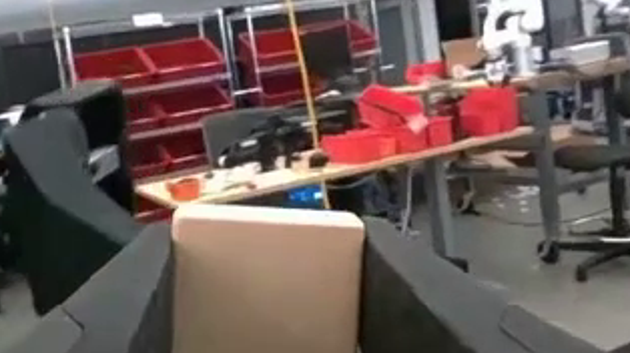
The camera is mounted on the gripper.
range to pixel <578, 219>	370.7cm.
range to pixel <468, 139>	288.0cm.
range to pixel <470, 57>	373.0cm.
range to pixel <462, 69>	363.7cm.
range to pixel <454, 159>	403.2cm.
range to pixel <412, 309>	8.2cm.
